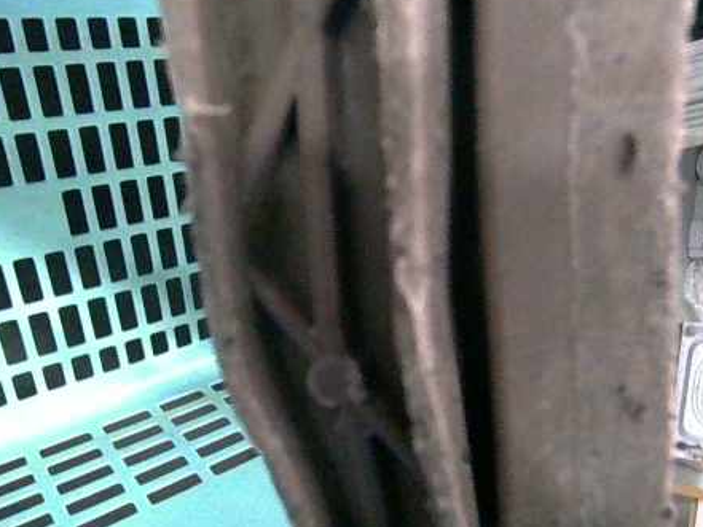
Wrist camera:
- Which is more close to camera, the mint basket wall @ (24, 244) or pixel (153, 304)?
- the mint basket wall @ (24, 244)
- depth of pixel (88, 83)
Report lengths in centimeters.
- about 28.7 cm
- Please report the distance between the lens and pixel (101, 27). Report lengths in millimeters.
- about 287 mm
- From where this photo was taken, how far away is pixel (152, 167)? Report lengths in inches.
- about 12.5 in
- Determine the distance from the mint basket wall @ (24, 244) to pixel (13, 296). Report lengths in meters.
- about 0.024 m
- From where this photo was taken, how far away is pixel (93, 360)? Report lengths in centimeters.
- about 31.3 cm
